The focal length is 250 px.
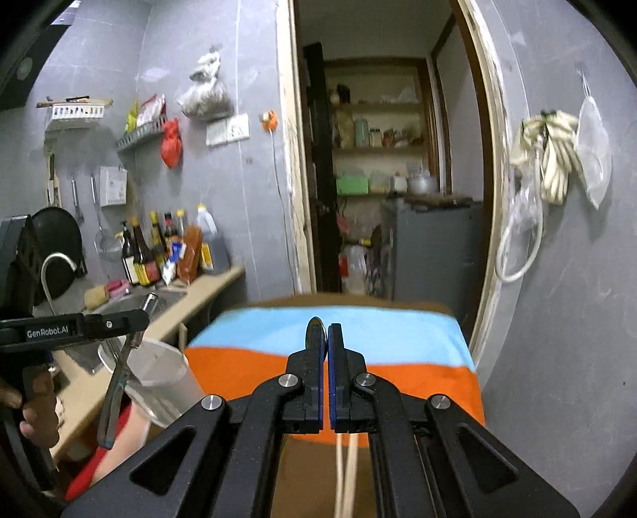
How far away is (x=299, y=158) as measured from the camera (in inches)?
29.15

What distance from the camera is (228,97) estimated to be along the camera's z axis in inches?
25.15

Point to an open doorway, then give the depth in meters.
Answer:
(378,179), 1.884 meters

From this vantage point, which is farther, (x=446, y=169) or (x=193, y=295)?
(x=446, y=169)

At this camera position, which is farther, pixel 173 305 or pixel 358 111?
pixel 358 111

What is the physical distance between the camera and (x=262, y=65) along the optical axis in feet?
1.977

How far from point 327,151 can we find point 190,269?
115.4cm

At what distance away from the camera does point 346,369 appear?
0.290 ft

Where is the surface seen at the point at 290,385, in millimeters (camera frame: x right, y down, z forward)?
(-10, 39, 75)

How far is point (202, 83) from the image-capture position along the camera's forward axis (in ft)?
1.931

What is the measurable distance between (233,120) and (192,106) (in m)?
0.158

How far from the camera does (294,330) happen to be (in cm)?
46.7

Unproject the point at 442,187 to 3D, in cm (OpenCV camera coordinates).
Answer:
(94.9, -63.5, 166.9)

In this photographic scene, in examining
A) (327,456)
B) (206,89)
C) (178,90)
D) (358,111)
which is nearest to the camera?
(327,456)

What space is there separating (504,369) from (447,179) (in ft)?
4.568

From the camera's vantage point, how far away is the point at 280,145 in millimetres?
711

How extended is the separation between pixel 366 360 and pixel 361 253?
142.8 cm

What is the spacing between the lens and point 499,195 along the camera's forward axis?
0.649m
